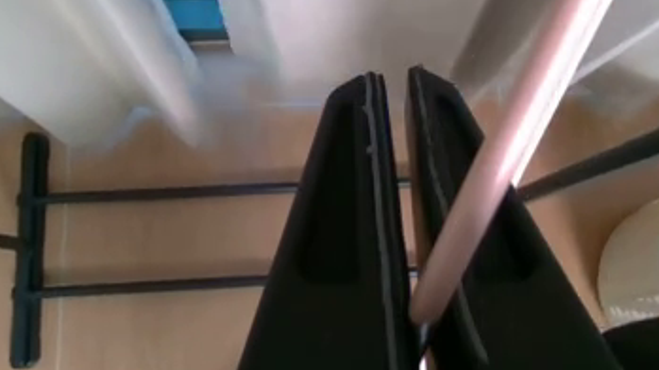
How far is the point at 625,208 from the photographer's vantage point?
121.7cm

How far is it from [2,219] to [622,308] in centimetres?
111.9

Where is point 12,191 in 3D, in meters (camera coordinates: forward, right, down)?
(1.171, -0.593, 0.010)

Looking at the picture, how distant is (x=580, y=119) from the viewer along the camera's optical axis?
1254 mm

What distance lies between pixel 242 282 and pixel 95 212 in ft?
1.01

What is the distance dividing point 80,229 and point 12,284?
0.15 metres

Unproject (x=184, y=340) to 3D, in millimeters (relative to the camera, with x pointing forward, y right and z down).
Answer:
(1129, -256, 274)

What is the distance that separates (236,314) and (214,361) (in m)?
0.09

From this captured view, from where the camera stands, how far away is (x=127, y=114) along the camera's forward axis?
1.17 metres

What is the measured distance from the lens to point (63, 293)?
112.1 centimetres

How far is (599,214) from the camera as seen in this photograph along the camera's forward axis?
3.986 feet

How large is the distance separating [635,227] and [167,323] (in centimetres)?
84.2

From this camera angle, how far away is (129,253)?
3.784 feet

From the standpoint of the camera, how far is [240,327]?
44.66 inches

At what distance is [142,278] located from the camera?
1.15 meters

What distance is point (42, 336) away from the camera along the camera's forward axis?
1.12 meters

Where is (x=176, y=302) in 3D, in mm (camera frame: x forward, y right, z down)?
(1142, -274, 210)
